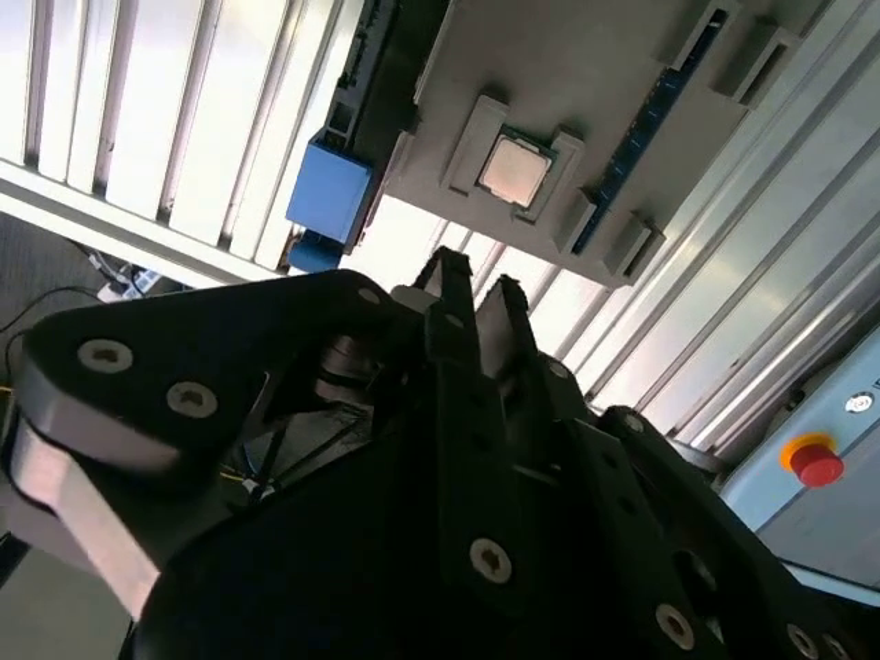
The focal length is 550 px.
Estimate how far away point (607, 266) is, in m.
0.335
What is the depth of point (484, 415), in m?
0.088
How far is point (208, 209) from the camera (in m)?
0.342
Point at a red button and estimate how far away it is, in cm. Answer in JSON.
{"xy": [817, 466], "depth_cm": 36.7}
